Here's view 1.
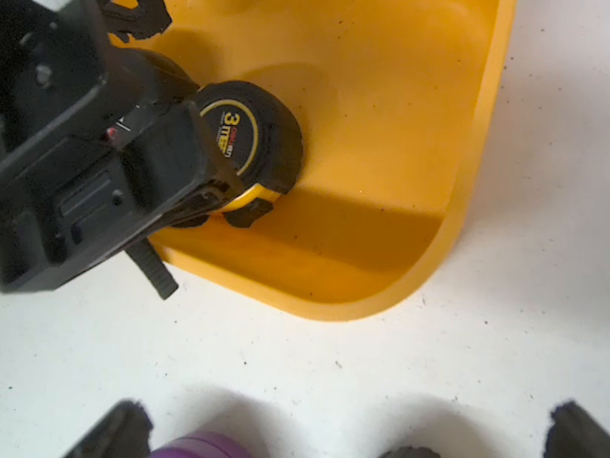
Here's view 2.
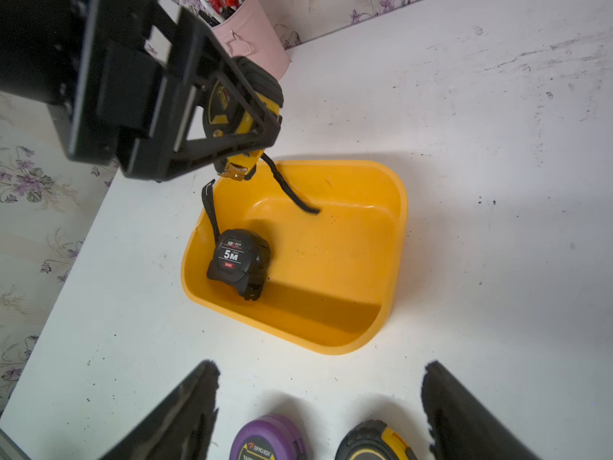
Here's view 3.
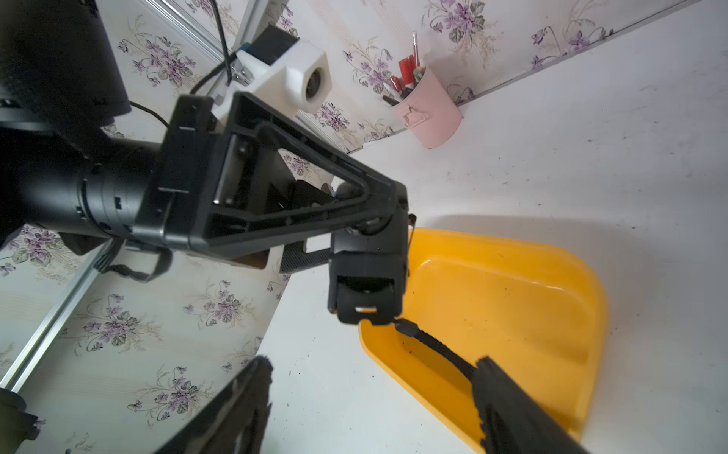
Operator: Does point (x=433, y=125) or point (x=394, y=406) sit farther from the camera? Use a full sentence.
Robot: Between point (x=433, y=125) and point (x=394, y=406), the greater distance from the camera belongs to point (x=433, y=125).
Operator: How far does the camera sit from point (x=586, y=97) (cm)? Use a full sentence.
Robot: From where the picture was taken, point (x=586, y=97) is about 32.5 cm away.
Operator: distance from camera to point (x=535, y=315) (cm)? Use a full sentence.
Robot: The camera sees point (x=535, y=315) at a depth of 25.7 cm.
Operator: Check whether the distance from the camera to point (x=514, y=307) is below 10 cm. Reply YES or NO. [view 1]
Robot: NO
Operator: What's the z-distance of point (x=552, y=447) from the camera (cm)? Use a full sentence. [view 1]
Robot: From where the picture was taken, point (x=552, y=447) is about 9.3 cm away.
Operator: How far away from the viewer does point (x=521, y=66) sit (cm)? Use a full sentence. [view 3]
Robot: Along the camera's viewing axis, point (x=521, y=66) is 44.1 cm out.
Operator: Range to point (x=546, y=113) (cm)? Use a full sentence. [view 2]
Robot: The range from the camera to point (x=546, y=113) is 24.7 cm.
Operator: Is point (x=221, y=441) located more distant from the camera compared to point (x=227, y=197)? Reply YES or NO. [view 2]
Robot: NO
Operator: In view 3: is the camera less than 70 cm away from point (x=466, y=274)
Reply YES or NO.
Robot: YES
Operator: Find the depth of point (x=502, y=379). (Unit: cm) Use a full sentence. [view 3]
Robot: The camera's distance to point (x=502, y=379) comes out to 7.7 cm.
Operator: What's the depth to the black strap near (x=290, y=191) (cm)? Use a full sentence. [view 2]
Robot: The camera sees the black strap near (x=290, y=191) at a depth of 31.8 cm.
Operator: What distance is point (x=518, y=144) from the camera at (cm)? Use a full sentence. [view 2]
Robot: The camera sees point (x=518, y=144) at a depth of 24.8 cm.
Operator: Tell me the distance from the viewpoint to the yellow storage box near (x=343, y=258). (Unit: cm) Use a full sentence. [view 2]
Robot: From where the picture was taken, the yellow storage box near (x=343, y=258) is about 28.6 cm away.
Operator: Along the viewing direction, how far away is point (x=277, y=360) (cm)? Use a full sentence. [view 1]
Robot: The z-distance from the camera to point (x=277, y=360) is 25.1 cm.
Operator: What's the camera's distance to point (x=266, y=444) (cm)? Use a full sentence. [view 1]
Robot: The range from the camera to point (x=266, y=444) is 24.8 cm.
